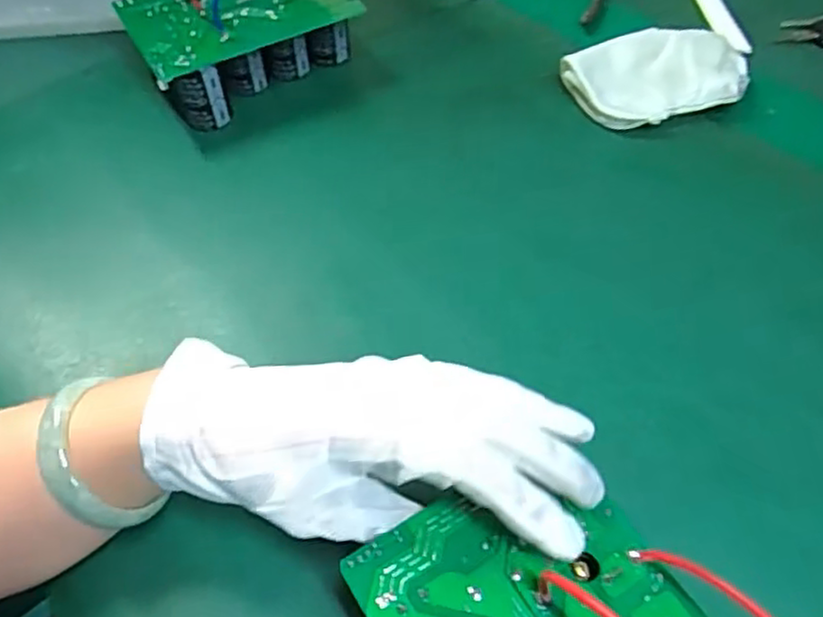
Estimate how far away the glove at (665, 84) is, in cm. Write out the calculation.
Edges: (573, 98), (738, 52)
True span ≈ 13.2 cm
Span in pixels = √((738 - 573)² + (98 - 52)²) = 171 px
Focal length ≈ 680 px
Distance from the camera = focal length · true span / span in pixels = 680 · 13.2 / 171 = 52.5 cm
